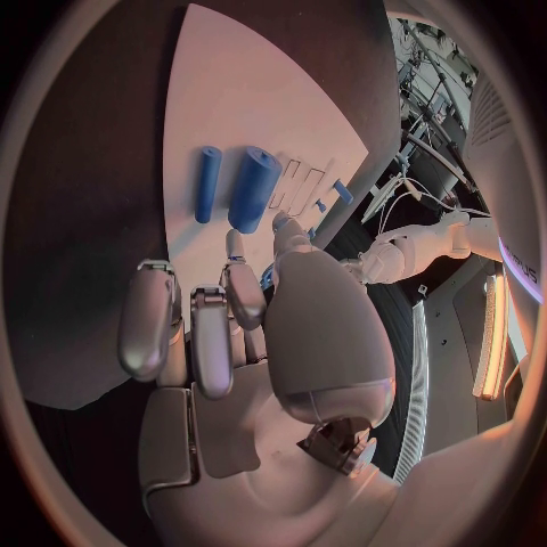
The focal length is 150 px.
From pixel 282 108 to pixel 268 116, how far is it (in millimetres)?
14

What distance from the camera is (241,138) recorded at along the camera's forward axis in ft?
0.336

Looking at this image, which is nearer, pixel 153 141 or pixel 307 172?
pixel 153 141

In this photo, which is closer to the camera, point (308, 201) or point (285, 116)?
point (285, 116)

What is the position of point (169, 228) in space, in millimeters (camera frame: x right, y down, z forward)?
(-86, -31, 114)

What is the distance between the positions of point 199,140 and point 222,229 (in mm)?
89

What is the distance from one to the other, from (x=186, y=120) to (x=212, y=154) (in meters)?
0.025

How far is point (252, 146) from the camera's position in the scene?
0.112 meters

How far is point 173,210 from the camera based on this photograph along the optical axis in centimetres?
10.6

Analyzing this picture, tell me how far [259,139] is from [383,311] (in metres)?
1.933

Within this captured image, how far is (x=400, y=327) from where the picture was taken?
158.7 centimetres

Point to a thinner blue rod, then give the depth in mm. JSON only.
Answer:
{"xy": [206, 184], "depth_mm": 96}

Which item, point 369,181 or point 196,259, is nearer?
point 196,259

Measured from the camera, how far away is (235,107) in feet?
0.267

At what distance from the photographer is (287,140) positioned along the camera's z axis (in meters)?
0.132

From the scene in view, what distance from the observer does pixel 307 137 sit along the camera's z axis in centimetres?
14.3

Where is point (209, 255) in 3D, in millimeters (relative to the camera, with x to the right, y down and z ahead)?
(-75, -17, 182)

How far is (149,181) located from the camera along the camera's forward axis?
0.260 ft
